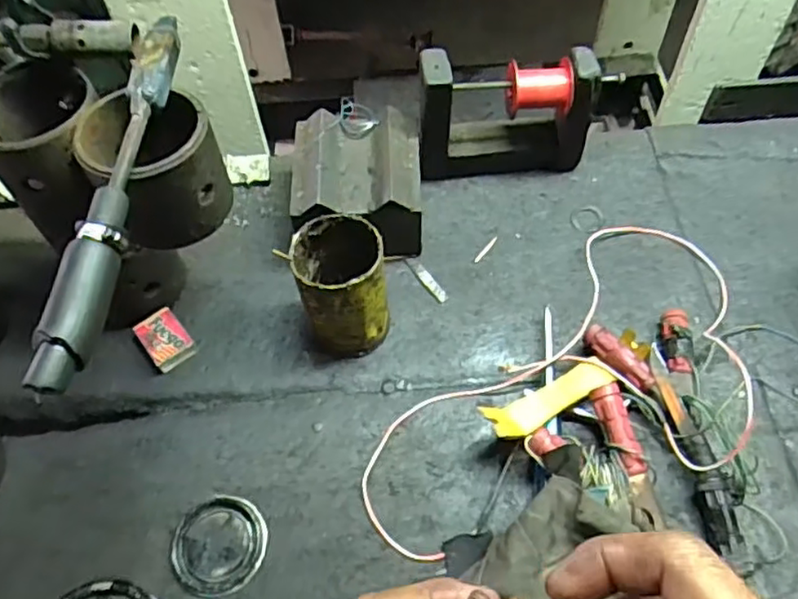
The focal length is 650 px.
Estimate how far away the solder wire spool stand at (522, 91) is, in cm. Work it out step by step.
Edge pixels: (420, 82), (622, 80)
Physical span across the view: about 19.9 cm
Span in pixels = sqrt((622 - 420)^2 + (82 - 80)^2) = 202 px
Depth = focal length * physical span / span in pixels = 650 * 19.9 / 202 = 64.0 cm
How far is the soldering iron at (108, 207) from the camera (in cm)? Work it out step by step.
Edge pixels: (176, 19), (46, 392)
Physical span across the view: about 24.2 cm
Span in pixels = sqrt((176 - 46)^2 + (392 - 19)^2) = 395 px
Depth = focal length * physical span / span in pixels = 650 * 24.2 / 395 = 39.8 cm
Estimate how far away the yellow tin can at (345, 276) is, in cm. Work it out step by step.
Edge pixels: (339, 214), (339, 356)
Physical span across the view: about 12.3 cm
Span in pixels = 356 - 214 = 142 px
Depth = focal length * physical span / span in pixels = 650 * 12.3 / 142 = 56.3 cm
